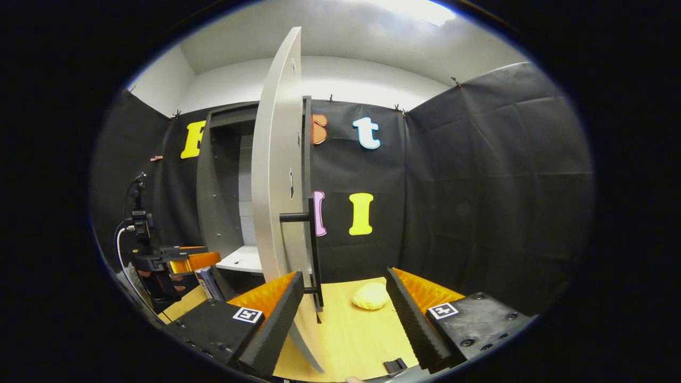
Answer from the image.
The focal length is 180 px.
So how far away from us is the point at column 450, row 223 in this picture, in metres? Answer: The camera is 0.800 m from the point at column 450, row 223.
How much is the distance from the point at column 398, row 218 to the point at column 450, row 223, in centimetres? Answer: About 40.7 cm apart.
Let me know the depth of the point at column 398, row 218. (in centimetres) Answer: It's about 115.2 cm away.
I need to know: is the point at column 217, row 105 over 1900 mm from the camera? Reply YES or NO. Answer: NO
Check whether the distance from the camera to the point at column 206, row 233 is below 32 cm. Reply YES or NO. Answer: NO
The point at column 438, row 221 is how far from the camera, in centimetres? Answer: 89.5 cm.
